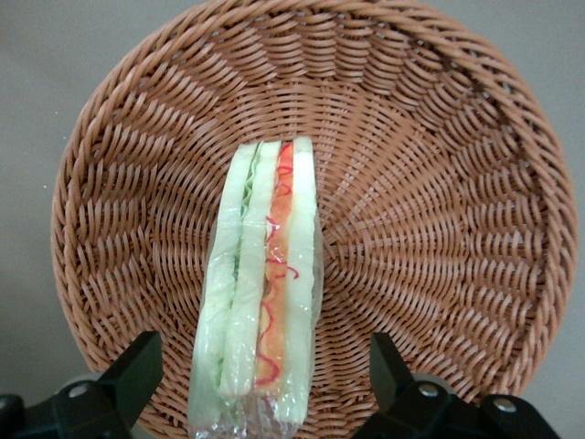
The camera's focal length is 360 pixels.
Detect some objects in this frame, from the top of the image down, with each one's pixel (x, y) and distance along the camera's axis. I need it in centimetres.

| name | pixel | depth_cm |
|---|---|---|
| brown wicker basket | [448, 212] | 23.1 |
| wrapped sandwich | [251, 371] | 13.9 |

